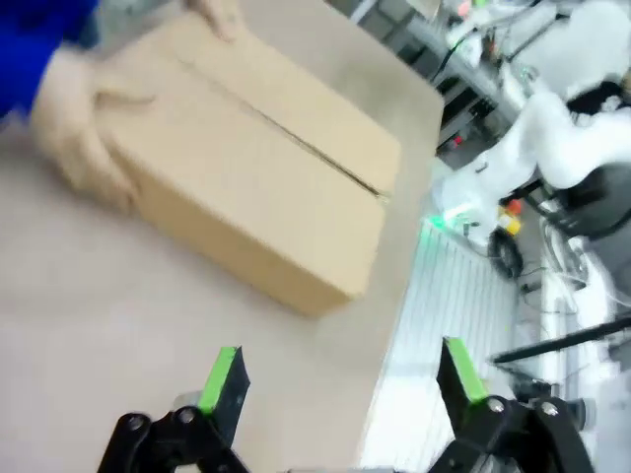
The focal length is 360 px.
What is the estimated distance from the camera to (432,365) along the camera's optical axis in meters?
0.662

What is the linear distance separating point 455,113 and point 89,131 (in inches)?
74.25

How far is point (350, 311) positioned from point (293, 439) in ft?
0.583

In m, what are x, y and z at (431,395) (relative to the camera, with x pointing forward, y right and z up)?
(0.631, 0.226, -0.300)

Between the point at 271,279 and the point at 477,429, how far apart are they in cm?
30.9

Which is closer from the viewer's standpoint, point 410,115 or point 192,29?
point 192,29

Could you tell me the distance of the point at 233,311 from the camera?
38.4 cm

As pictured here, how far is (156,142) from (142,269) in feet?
0.447

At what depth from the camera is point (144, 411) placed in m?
0.299

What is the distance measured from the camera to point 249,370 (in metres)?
0.368

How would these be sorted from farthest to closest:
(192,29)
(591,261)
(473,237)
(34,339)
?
(591,261) → (473,237) → (192,29) → (34,339)

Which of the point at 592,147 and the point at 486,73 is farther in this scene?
the point at 486,73

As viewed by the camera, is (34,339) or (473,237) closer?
(34,339)

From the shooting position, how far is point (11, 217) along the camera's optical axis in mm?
290

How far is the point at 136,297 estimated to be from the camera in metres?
0.338

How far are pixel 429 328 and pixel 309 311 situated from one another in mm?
387

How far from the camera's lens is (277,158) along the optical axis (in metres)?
0.365

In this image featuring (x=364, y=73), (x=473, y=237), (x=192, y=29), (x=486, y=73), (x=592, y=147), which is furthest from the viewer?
(x=486, y=73)

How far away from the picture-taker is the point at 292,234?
34.0 centimetres

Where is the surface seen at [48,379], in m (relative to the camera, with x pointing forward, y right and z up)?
(0.262, -0.260, -0.135)

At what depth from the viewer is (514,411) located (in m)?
0.087

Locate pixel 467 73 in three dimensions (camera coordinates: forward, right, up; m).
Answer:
(1.489, 0.734, 0.812)

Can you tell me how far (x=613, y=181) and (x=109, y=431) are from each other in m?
3.081
